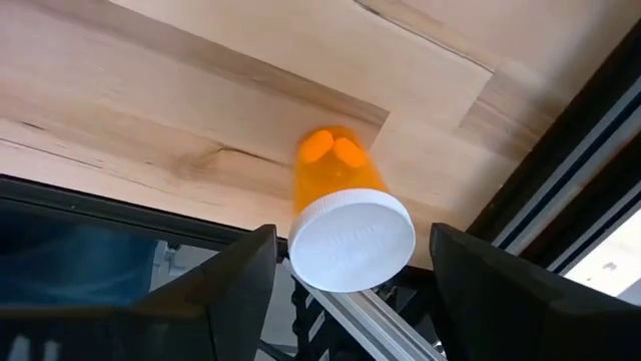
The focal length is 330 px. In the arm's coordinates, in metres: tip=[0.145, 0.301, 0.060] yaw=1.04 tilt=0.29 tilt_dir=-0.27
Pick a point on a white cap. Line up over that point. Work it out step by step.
White cap: pixel (353, 241)
Spot straight below the gripper: (358, 228)
Error right in the image ≈ -0.001 m
Error up in the image ≈ -0.005 m
Image right, in the arm's axes = (cos(yaw), sin(yaw)) = (cos(1.04), sin(1.04)) = (0.506, 0.862)
Image up, in the arm's axes = (-sin(yaw), cos(yaw)) = (-0.862, 0.506)
Move = error right × image right + error up × image up = -0.001 × (0.506, 0.862) + (-0.005) × (-0.862, 0.506) = (0.004, -0.003) m
Goal = tip + move = (0.145, 0.301) + (0.004, -0.003) = (0.149, 0.298) m
Length of the move = √(0.004² + (-0.003)²) = 0.005 m
Already lined up (within 0.02 m)? 0.005 < 0.02, so yes
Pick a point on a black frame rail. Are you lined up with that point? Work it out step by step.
Black frame rail: pixel (561, 171)
Spot straight below the gripper: (358, 228)
Error right in the image ≈ 0.123 m
Error up in the image ≈ -0.022 m, ignoring height (the point only appears above the landing spot because of the viewpoint)
Image right, in the arm's axes = (cos(yaw), sin(yaw)) = (cos(1.04), sin(1.04)) = (0.506, 0.862)
Image up, in the arm's axes = (-sin(yaw), cos(yaw)) = (-0.862, 0.506)
Move = error right × image right + error up × image up = 0.123 × (0.506, 0.862) + (-0.022) × (-0.862, 0.506) = (0.081, 0.095) m
Goal = tip + move = (0.145, 0.301) + (0.081, 0.095) = (0.226, 0.396) m
Length of the move = √(0.081² + 0.095²) = 0.125 m
Lined up (within 0.02 m)? 0.125 ≥ 0.02, so no
